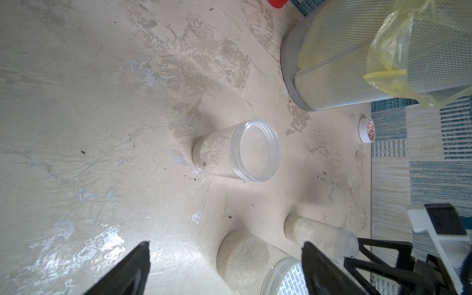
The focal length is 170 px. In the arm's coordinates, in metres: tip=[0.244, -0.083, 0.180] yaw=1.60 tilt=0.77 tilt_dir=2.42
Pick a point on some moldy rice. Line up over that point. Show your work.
Moldy rice: pixel (217, 153)
Spot straight below the gripper: (163, 188)
Offset right in the image ~ 0.043 m
Offset up in the image ~ 0.046 m
Image right, in the arm's axes = (cos(yaw), sin(yaw)) = (cos(1.60), sin(1.60)) = (-0.029, 1.000)
Image up, in the arm's axes = (-sin(yaw), cos(yaw)) = (-1.000, -0.029)
Move = offset right * image right + offset up * image up = 0.043 * (-0.029, 1.000) + 0.046 * (-1.000, -0.029) = (-0.047, 0.042) m
Goal = tip + move = (0.244, -0.083) + (-0.047, 0.042) = (0.197, -0.041) m
Distance to move = sqrt((-0.047)**2 + 0.042**2) = 0.063 m
Lined up before the move (within 0.02 m)? 0.063 >= 0.02, so no
